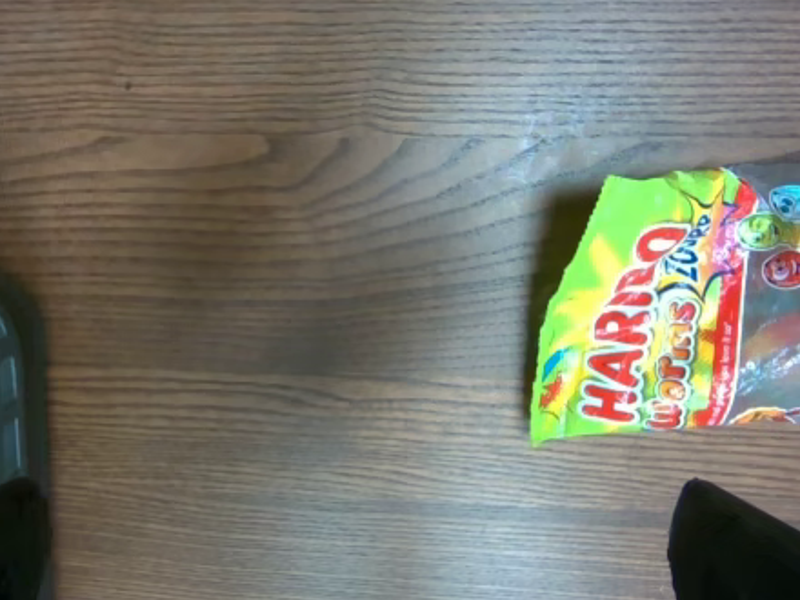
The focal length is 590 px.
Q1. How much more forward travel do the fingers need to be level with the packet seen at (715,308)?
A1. Around 0.167 m.

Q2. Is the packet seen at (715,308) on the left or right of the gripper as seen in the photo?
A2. Right.

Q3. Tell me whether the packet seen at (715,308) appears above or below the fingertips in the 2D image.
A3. Above.

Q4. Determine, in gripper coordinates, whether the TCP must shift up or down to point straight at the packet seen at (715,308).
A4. Down.

